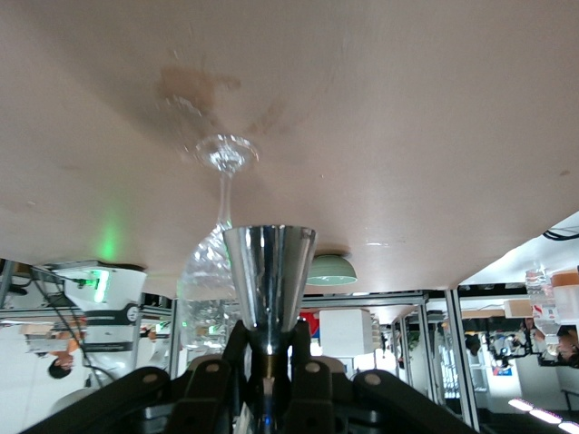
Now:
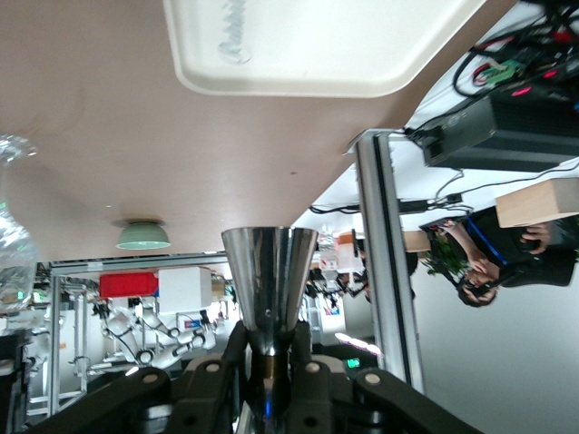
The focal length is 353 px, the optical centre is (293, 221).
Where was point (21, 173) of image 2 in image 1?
[233, 193]
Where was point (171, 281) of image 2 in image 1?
[332, 323]
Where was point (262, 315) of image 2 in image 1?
moved
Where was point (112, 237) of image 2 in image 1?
hidden
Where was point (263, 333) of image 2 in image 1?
moved
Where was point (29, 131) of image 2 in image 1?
[260, 127]
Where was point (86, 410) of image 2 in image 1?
on the gripper
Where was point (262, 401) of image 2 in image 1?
moved
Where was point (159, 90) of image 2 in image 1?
[451, 21]
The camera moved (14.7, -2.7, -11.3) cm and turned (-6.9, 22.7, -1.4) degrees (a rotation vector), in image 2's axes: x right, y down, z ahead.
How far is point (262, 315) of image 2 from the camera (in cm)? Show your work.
Same point in image 1: it moved, so can't triangulate
Depth ≈ 13.7 cm
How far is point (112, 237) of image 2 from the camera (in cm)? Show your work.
Same point in image 1: hidden, so can't triangulate
Depth ≈ 108.2 cm
